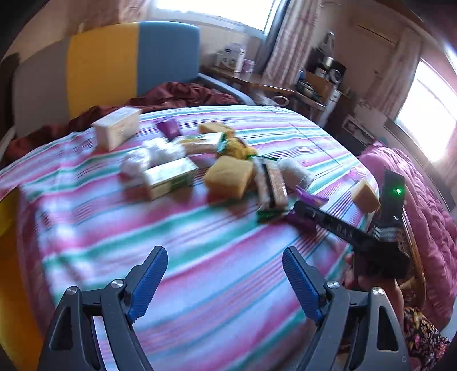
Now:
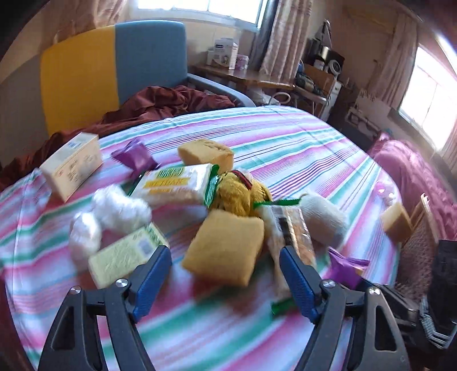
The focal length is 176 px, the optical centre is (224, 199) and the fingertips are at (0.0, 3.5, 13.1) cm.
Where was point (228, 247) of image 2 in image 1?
[231, 171]
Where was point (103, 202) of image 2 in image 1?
[150, 145]
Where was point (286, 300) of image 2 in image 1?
[266, 211]
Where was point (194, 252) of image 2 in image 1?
[211, 172]
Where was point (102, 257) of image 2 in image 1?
[154, 170]
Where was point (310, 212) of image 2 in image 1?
[284, 165]
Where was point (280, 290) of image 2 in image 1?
[261, 203]
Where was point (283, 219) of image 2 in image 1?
[265, 165]
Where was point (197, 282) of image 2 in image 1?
[209, 196]
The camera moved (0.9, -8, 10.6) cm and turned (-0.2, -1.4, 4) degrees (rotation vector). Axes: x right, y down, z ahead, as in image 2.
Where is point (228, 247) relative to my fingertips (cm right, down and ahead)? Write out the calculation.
In image 1: (231, 171)
Lens distortion: small
Without the rotation = (231, 171) rotated by (0.2, 1.4, -4) degrees = (233, 170)
Disparity in y = 170 - 247 = -77 px
Pixels from centre = 170 - 199 = -29 px
Depth = (focal length * move down - pixels from centre * move ahead) / disparity = (176 * (-8) - (-29) * 10.6) / (-77) = (-1408 - (-307.4)) / (-77) = -1100.6 / (-77) = 14.3 cm
Right of the camera = (x - centre x) * depth / focal length = (228 - 224) * 14.3 / 176 = 0.3 cm
Down from the camera = (y - centre y) * depth / focal length = (247 - 199) * 14.3 / 176 = 3.9 cm
From the fingertips = (right, down, depth) - fingertips = (0.3, 3.9, 14.3) - (0.0, 3.5, 13.1) = (0.3, 0.4, 1.2) cm
Between the fingers? maybe
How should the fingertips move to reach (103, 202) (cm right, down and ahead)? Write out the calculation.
In image 1: (150, 145)
Lens distortion: too large to triangulate
Depth by eye ≈ 14.6 cm
Right of the camera ≈ -12.1 cm
Down from the camera ≈ 0.3 cm
From the fingertips = (right, down, depth) - fingertips = (-12.1, 0.3, 14.6) - (0.0, 3.5, 13.1) = (-12.1, -3.2, 1.5) cm
Between the fingers? no
